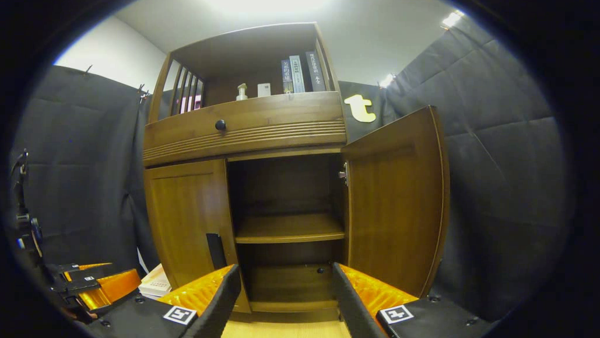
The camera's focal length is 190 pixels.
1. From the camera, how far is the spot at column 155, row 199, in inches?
16.0 inches
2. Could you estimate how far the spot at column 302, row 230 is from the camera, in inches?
18.3 inches
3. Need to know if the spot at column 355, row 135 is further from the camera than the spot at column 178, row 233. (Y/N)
Y
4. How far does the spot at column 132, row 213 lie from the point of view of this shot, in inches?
33.3 inches
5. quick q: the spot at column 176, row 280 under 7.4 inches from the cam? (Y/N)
N
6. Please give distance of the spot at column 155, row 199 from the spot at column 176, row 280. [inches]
12.1 inches
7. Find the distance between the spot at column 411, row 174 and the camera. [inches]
7.3 inches
